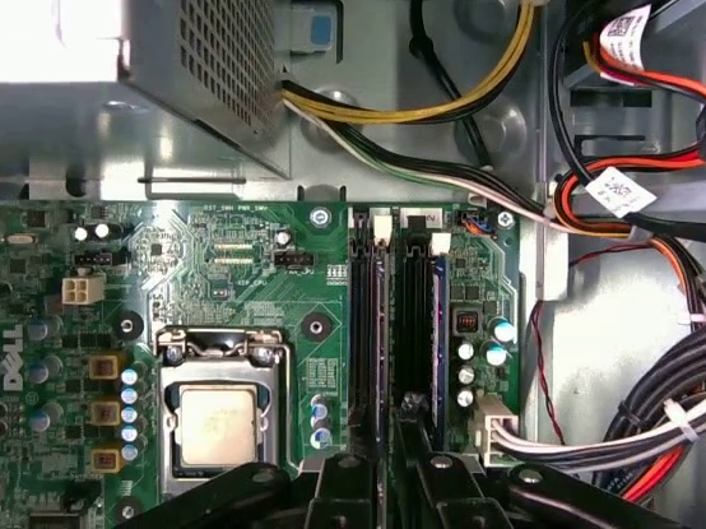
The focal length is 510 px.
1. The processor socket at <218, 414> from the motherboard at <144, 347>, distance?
4.0 cm
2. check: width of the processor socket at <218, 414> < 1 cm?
no
